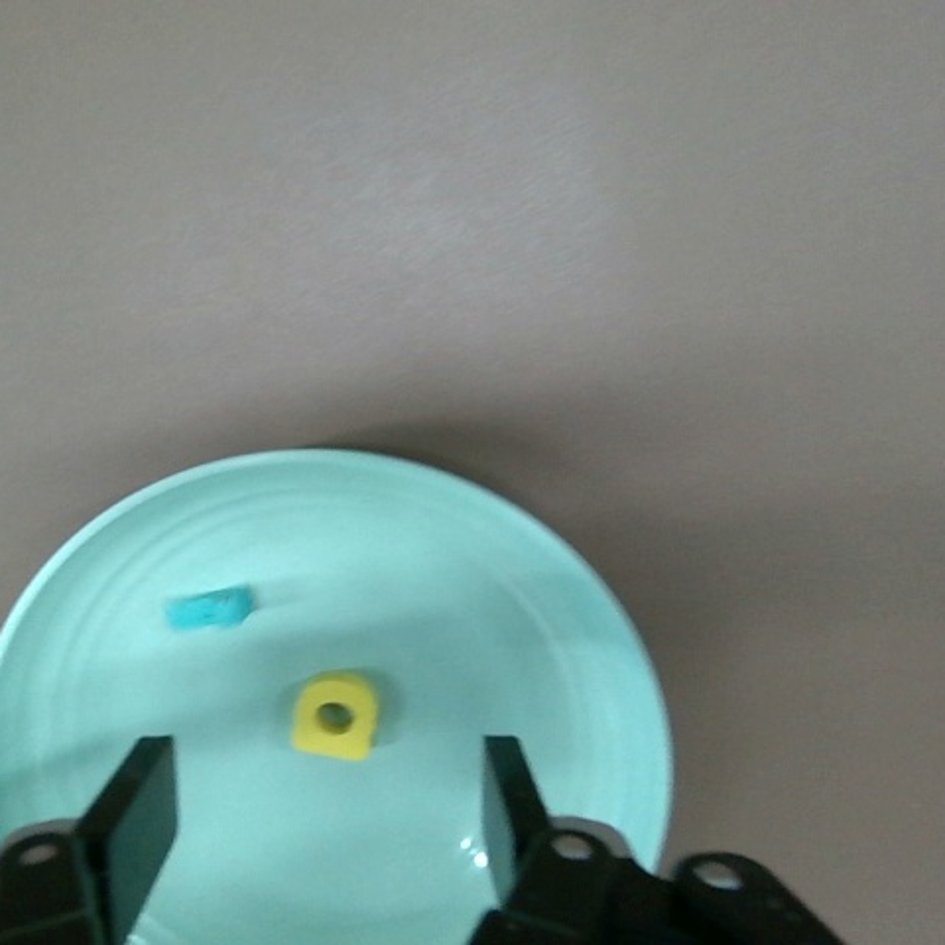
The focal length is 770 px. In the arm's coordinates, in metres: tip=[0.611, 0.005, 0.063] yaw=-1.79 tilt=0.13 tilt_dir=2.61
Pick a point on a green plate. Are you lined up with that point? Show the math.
Green plate: at (390, 569)
Going straight down, the gripper lands at: (349, 648)
Gap right in the picture ≈ 0.013 m
Gap up in the picture ≈ 0.024 m
Picture right, in the arm's axes = (cos(yaw), sin(yaw)) = (cos(-1.79), sin(-1.79)) = (-0.217, -0.976)
Picture up, in the arm's axes = (-sin(yaw), cos(yaw)) = (0.976, -0.217)
Move = gap right × picture right + gap up × picture up = 0.013 × (-0.217, -0.976) + 0.024 × (0.976, -0.217) = (0.021, -0.018) m
Target = tip + move = (0.611, 0.005) + (0.021, -0.018) = (0.632, -0.013) m
Length of the move = √(0.021² + (-0.018)²) = 0.028 m
Lined up (within 0.02 m)? 0.028 ≥ 0.02, so no
